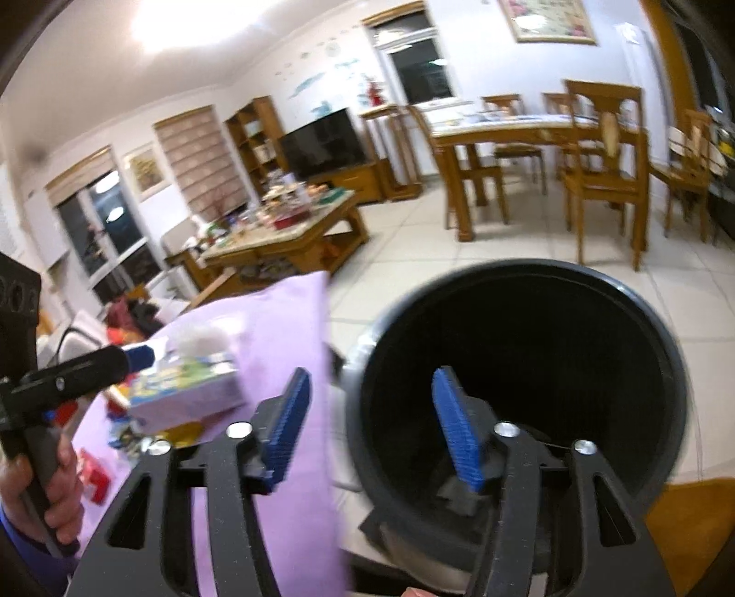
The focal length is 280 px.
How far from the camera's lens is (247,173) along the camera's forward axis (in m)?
3.783

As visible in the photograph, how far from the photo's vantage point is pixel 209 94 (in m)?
2.909

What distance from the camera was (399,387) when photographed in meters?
0.241

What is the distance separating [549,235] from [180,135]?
440.4cm

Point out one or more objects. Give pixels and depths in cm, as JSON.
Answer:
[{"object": "pale tiled floor", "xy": [413, 248], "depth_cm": 200.2}, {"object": "black bin", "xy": [528, 294], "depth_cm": 26.0}, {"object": "tissue box", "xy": [183, 394], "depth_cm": 20.6}]

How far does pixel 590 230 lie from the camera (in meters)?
1.494

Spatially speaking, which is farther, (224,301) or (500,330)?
(224,301)

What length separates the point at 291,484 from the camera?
15.8 centimetres

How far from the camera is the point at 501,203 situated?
5.935 ft

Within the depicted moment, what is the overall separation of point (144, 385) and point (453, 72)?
350.0 centimetres

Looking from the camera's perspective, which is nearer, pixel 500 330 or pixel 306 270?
pixel 500 330

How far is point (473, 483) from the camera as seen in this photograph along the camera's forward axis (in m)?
0.065

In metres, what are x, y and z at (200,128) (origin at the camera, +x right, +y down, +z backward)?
(-2.442, -2.603, -2.974)

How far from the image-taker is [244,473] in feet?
0.199

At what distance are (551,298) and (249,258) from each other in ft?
6.615

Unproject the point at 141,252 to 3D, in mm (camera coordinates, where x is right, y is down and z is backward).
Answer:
(-2791, -675, -2615)

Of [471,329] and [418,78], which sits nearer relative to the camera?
[471,329]

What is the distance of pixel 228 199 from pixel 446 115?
3.143 meters
